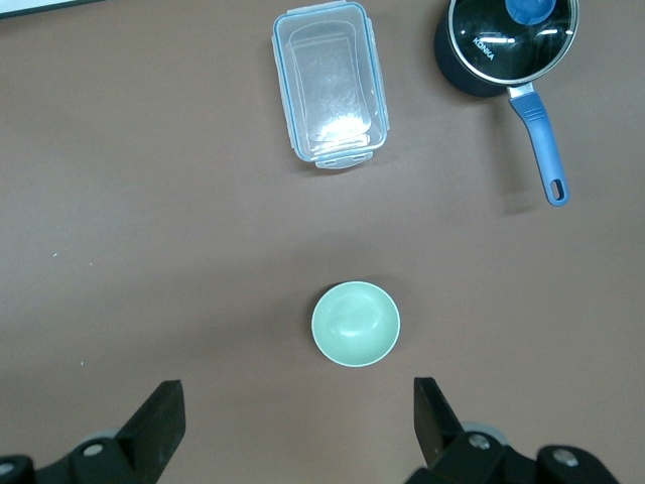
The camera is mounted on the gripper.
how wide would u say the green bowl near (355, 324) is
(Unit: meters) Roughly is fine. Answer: 0.14m
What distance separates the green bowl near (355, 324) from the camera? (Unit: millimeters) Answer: 629mm
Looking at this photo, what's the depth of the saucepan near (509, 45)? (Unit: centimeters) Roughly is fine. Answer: 51cm
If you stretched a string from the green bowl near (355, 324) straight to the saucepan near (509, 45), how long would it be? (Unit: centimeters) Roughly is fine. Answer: 45cm
